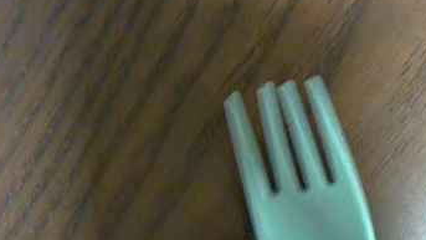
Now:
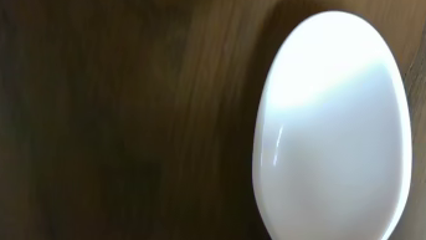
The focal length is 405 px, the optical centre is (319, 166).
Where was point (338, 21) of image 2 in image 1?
out of view
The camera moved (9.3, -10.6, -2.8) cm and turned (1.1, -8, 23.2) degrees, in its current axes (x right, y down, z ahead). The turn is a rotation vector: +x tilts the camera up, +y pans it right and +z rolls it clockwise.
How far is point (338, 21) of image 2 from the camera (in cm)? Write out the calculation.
Match in image 1: out of view, so can't triangulate
Estimated depth ≈ 8.0 cm
